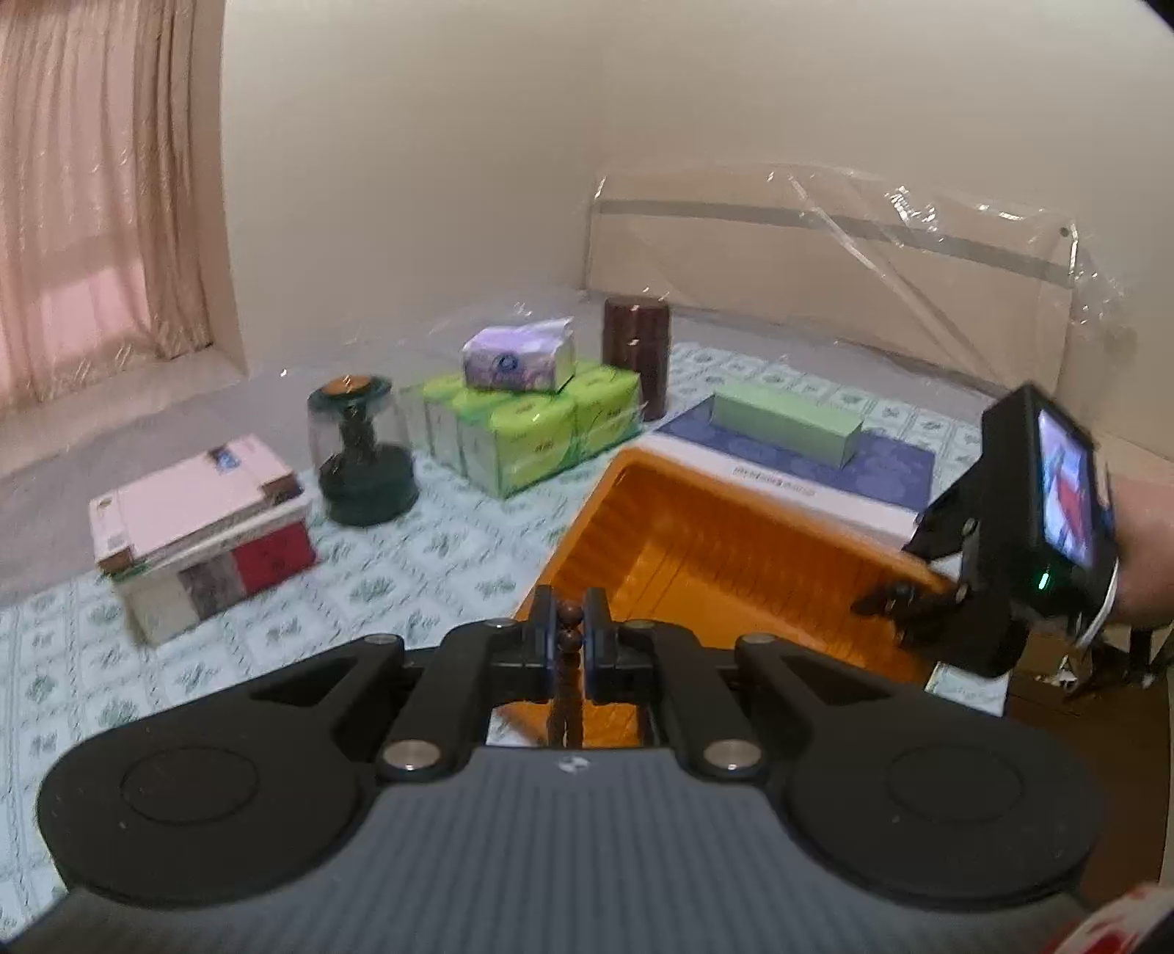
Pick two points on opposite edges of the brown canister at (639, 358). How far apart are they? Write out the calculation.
Real span ~ 10.4 cm
Opposite edges: (602, 358), (668, 358)
Apparent span = 668 - 602 = 66 px
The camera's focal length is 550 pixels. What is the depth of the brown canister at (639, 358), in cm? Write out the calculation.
Depth = focal length * real span / apparent span = 550 * 10.4 / 66 = 86.7 cm
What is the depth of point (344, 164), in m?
1.141
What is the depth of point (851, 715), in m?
0.063
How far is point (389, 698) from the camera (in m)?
0.081
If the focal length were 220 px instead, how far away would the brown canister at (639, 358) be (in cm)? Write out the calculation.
Depth = focal length * real span / apparent span = 220 * 10.4 / 66 = 34.7 cm
